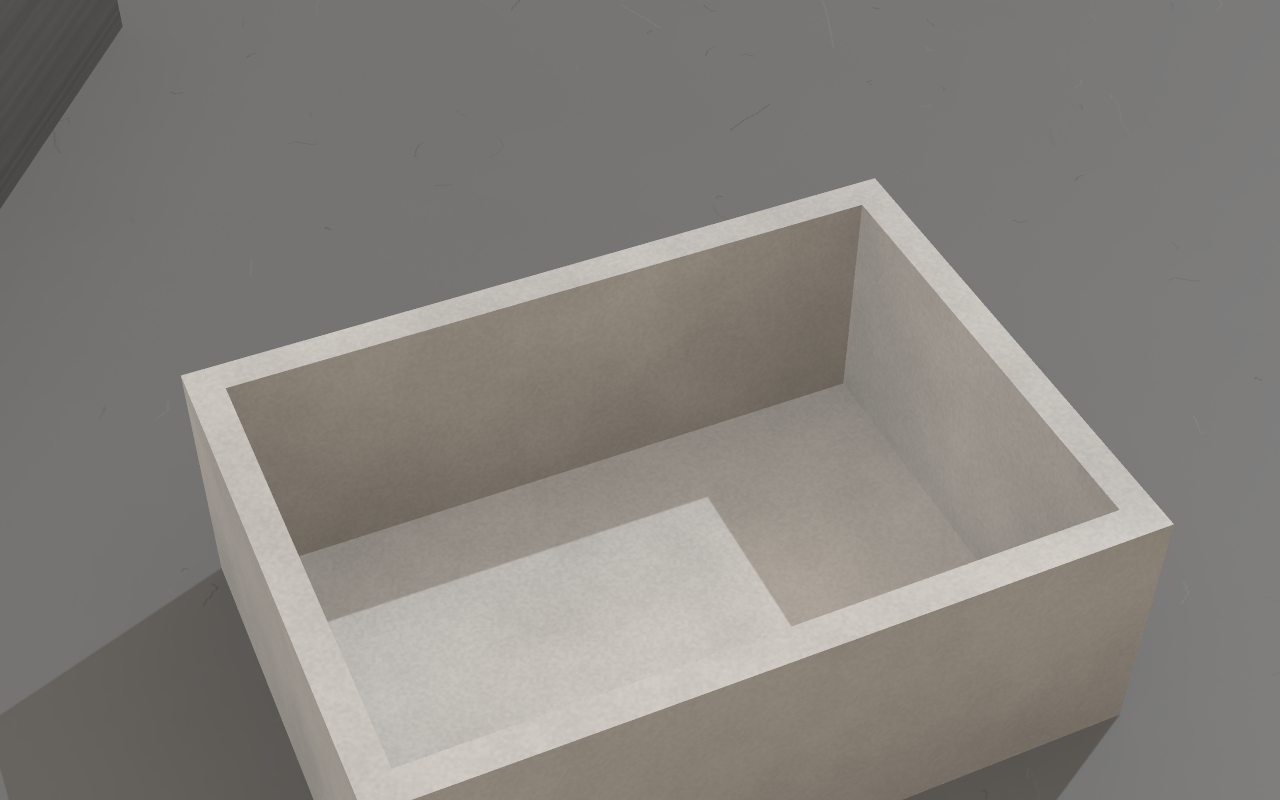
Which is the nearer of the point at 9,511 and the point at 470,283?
the point at 9,511

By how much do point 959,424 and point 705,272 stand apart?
49 mm

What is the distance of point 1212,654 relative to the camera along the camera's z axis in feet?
1.081

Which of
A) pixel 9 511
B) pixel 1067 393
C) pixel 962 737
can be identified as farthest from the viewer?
pixel 1067 393

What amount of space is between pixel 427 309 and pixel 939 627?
98mm

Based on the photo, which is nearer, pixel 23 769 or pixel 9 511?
pixel 23 769

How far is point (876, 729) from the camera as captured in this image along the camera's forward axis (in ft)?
0.957

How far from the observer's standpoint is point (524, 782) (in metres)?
0.262

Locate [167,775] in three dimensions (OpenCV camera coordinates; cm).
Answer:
(-7.3, 5.8, 31.1)

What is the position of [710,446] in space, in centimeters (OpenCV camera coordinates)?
(1.3, 0.8, 35.9)

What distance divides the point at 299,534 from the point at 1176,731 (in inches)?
5.78

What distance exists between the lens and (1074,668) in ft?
0.999

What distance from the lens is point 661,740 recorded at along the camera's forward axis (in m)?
0.270

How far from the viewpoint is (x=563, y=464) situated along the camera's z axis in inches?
13.89

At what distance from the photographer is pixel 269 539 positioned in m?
0.286

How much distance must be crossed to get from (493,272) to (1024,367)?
0.125 meters

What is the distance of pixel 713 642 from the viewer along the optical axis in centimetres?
32.7
